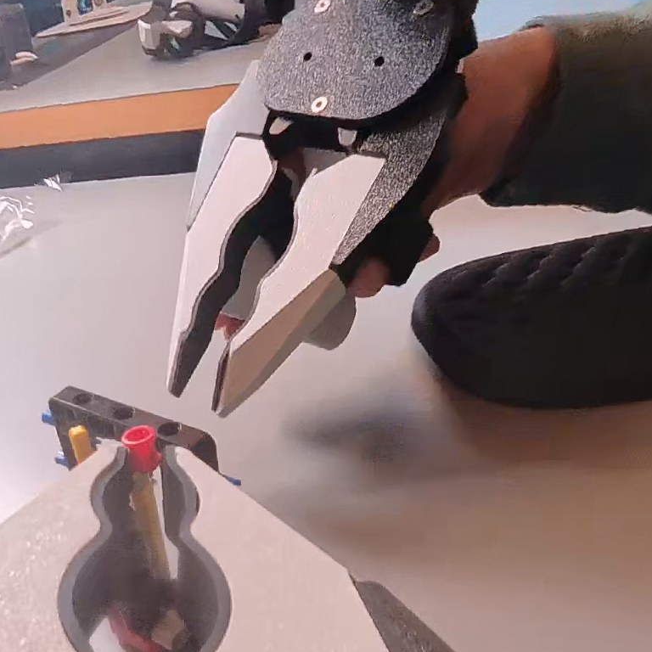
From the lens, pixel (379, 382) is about 35.5 cm away.
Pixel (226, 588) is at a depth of 8.8 cm.
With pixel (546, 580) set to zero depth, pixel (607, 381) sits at 8.7 cm.
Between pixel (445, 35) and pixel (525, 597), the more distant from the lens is pixel (445, 35).
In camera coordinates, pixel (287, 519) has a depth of 26.7 cm.
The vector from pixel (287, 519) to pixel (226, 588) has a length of 18.4 cm.
